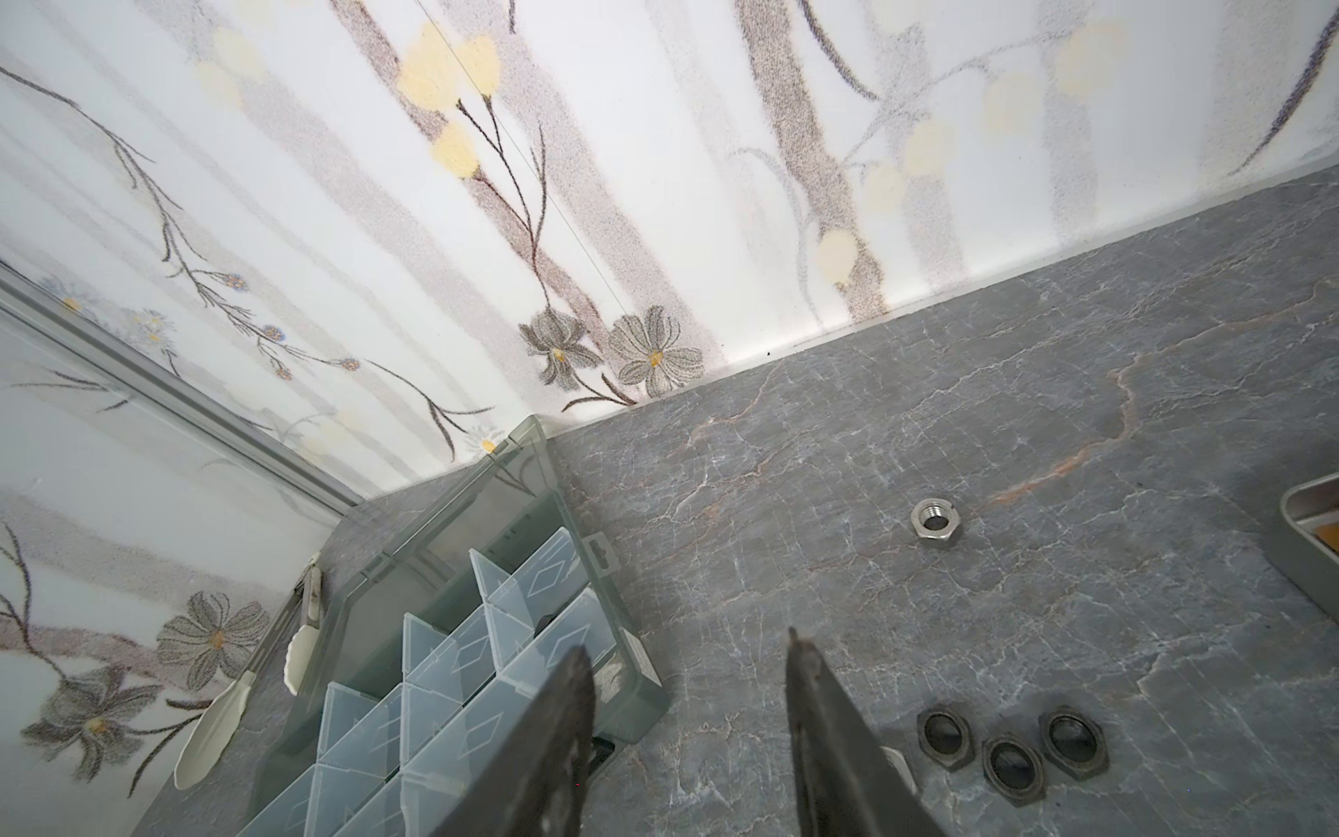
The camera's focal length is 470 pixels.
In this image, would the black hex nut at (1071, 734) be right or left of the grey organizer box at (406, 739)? right
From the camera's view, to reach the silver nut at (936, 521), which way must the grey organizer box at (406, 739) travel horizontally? right
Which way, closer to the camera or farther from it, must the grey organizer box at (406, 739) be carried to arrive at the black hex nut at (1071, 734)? closer
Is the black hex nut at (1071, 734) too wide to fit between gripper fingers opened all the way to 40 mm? no
